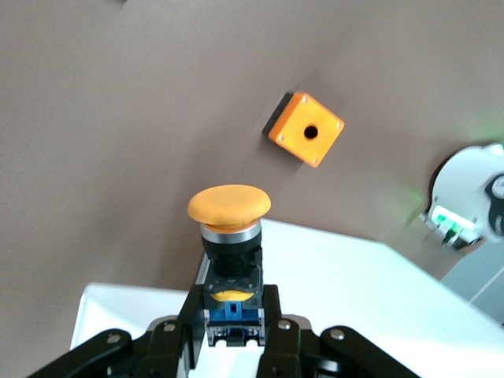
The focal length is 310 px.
<question>Before I go further, how long is the yellow button at (224, 206)? [inches]</question>
<answer>1.5 inches</answer>
